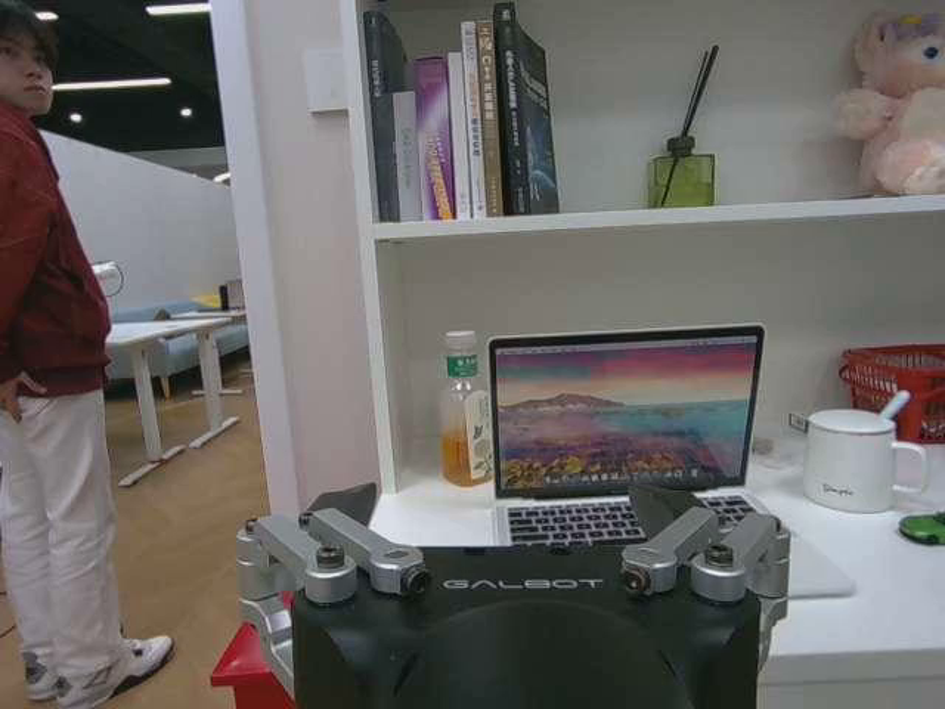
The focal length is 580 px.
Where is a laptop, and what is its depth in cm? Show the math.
Position in the image: (628, 429)
Endpoints: (493, 441), (750, 432)
Span in pixels = √((750 - 493)² + (441 - 432)²) = 257 px
Real span ≈ 29.6 cm
Depth = focal length · real span / span in pixels = 580 · 29.6 / 257 = 66.8 cm
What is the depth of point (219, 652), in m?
1.481
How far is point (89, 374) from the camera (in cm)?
134.2
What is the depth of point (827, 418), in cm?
67.4
